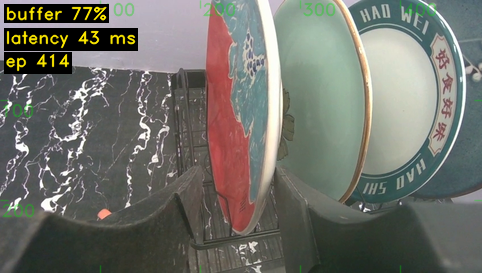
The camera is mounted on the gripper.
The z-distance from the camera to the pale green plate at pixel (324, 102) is 189 millimetres.
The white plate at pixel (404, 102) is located 173 millimetres from the end effector's fingertips.
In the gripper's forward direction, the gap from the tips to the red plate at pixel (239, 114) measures 49 millimetres.
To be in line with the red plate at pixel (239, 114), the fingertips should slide 7 millimetres to the right.
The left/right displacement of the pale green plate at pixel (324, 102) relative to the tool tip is 73 millimetres to the right.
